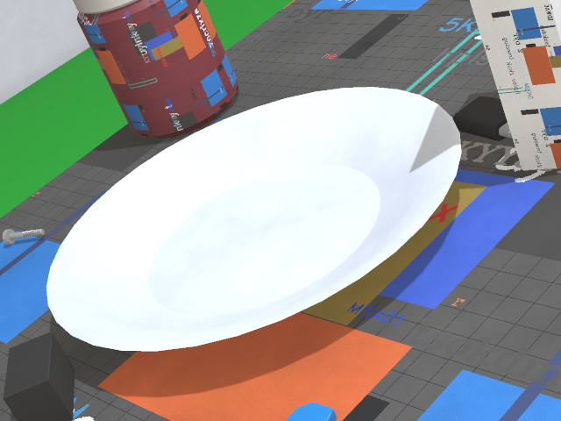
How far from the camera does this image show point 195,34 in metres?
0.725

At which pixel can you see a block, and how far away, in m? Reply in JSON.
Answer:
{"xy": [39, 381], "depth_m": 0.511}

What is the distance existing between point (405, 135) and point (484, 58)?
10.9 centimetres

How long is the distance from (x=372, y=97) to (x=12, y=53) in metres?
2.642

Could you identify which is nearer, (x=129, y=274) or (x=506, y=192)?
(x=506, y=192)

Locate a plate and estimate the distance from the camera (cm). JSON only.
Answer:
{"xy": [253, 218], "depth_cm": 61.0}

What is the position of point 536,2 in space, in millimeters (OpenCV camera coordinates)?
(113, -92, 498)

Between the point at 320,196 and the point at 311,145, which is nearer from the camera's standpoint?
the point at 320,196

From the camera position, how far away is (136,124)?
753mm

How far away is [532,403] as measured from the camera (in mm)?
421

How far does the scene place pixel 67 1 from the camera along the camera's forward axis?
3.199 meters

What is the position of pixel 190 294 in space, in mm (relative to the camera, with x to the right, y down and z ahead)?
(-45, 42, 569)

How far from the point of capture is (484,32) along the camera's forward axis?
1.705 ft

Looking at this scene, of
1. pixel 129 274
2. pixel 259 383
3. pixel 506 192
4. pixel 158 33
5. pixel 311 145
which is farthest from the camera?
pixel 158 33

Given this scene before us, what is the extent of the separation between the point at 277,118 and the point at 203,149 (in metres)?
0.047

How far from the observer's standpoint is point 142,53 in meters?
0.714

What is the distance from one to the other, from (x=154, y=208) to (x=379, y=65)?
7.14 inches

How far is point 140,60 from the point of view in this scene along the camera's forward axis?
717mm

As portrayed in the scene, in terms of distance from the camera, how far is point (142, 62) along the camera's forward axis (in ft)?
2.355
